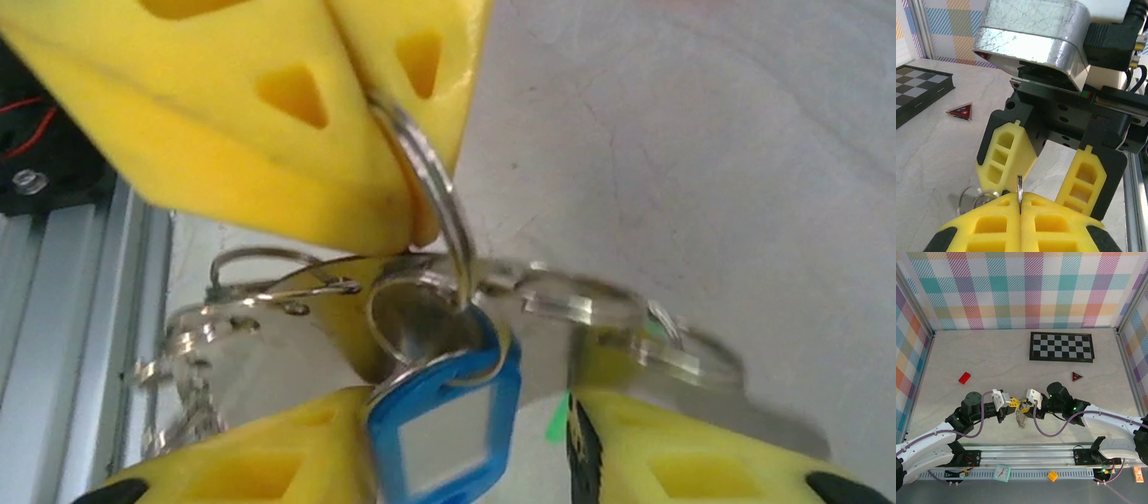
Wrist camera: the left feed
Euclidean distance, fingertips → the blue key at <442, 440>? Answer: 0.7 centimeters
